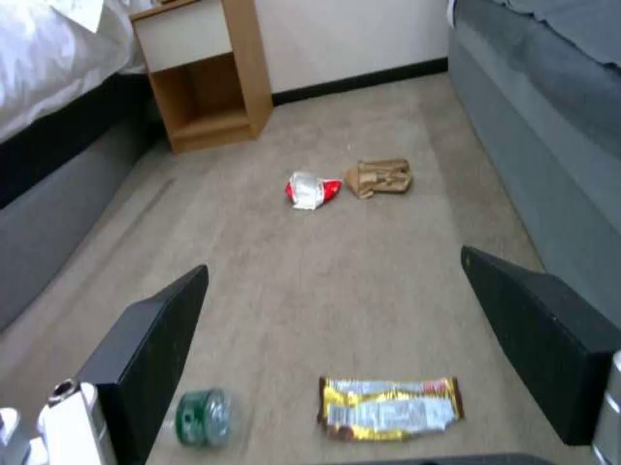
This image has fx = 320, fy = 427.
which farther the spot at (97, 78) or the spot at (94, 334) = spot at (97, 78)
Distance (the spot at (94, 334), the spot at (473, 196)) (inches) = 35.9
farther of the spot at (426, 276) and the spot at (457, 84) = spot at (457, 84)
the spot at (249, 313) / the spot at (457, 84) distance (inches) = 38.1
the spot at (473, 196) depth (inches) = 30.0
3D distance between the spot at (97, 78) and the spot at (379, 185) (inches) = 38.4
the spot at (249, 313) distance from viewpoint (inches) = 26.0
